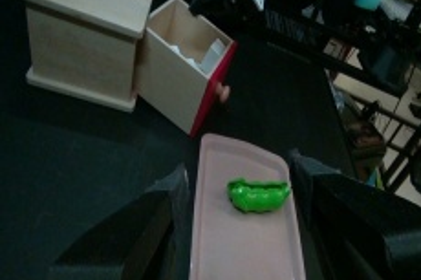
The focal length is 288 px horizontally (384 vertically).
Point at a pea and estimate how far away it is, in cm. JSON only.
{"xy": [259, 194], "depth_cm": 39.1}
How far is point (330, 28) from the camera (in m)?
0.888
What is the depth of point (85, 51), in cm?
38.8
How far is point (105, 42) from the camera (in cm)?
38.3
